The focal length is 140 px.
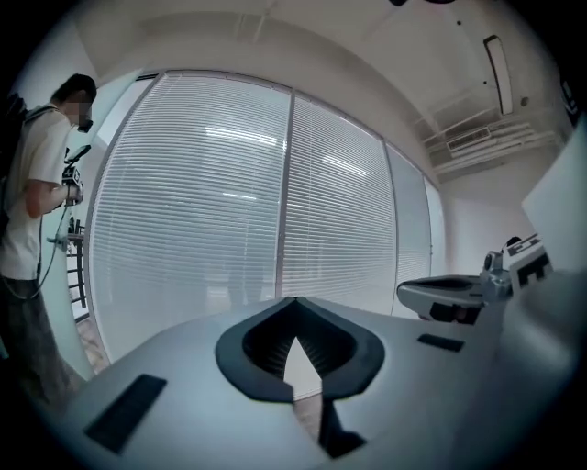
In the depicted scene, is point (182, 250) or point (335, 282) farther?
point (335, 282)

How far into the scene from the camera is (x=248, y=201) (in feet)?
2.167

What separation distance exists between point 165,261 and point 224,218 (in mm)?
343

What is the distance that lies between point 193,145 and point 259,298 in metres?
0.862

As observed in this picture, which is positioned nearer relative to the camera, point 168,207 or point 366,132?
point 168,207

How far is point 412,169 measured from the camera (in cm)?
146.3

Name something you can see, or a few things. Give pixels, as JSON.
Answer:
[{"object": "long light fixture", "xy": [497, 62]}, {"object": "white ceiling", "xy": [394, 50]}]

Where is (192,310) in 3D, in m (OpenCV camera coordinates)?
(-0.476, 0.363, 0.511)

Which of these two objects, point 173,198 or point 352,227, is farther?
point 352,227

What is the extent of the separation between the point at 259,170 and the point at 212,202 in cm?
29.2

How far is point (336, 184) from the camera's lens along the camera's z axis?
88.0cm

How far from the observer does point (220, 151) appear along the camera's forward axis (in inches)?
24.10

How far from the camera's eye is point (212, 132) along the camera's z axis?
1.944 ft

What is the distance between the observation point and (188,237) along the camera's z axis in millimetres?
541

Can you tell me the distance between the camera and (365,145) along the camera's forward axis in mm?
1074

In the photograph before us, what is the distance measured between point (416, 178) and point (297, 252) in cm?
208.0

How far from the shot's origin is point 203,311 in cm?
53.2

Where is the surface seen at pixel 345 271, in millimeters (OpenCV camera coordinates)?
(335, 248, 854)
